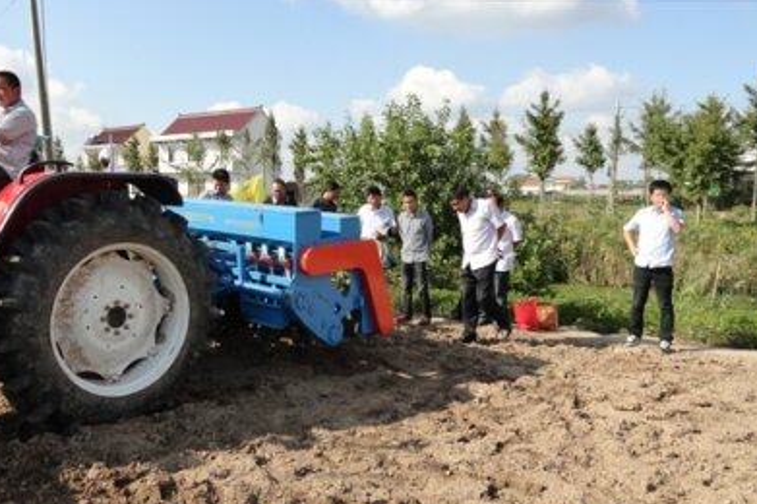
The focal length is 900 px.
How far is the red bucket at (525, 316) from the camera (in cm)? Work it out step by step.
Opposite edges: (526, 297), (526, 331)
Physical span ≈ 32.4 cm
Span in pixels = 331 - 297 = 34 px
Depth = focal length × physical span / span in pixels = 900 × 32.4 / 34 = 857.6 cm
